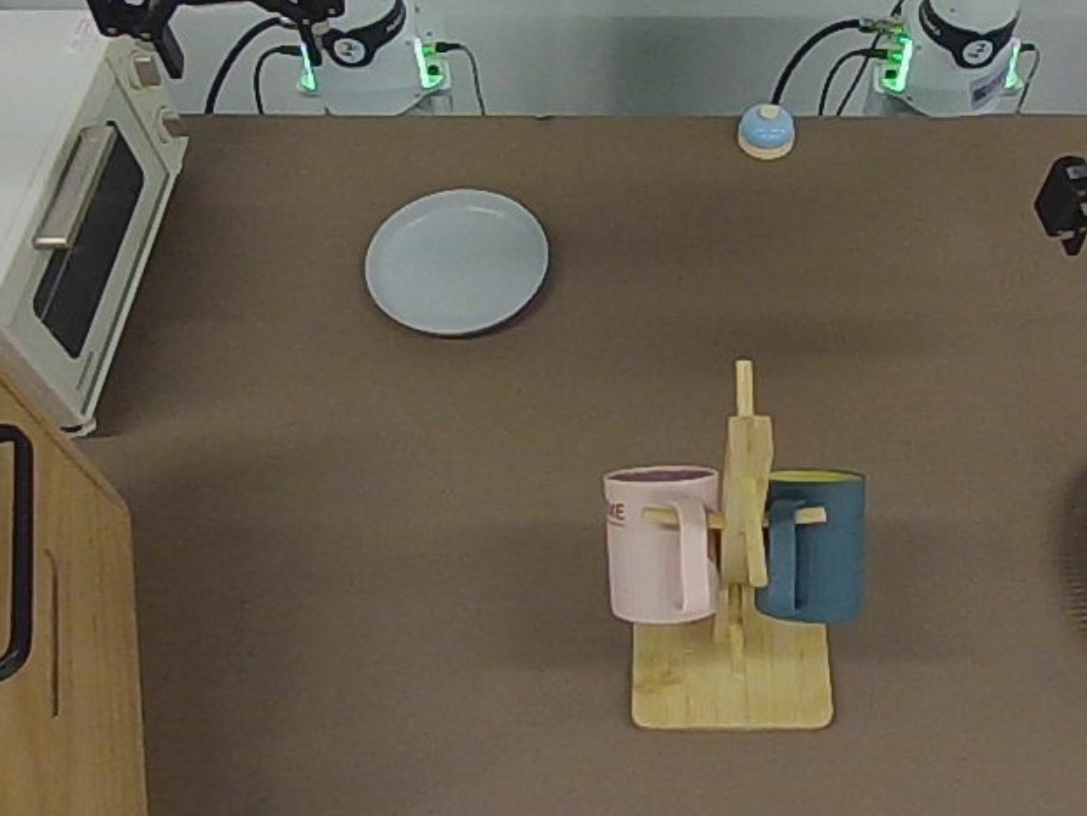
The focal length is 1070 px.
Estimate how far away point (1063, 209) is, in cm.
71.6
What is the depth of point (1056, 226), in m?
0.733
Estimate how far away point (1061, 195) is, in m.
0.713
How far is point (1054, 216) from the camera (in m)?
0.743
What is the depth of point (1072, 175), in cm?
70.1
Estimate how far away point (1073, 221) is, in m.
0.745
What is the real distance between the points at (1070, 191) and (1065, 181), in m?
0.009
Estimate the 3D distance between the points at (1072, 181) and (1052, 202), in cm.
2.8
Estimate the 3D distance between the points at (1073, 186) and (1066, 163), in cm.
1.7
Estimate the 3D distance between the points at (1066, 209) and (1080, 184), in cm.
2.4
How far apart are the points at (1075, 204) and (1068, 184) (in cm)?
1.8
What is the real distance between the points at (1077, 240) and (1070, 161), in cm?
8.2
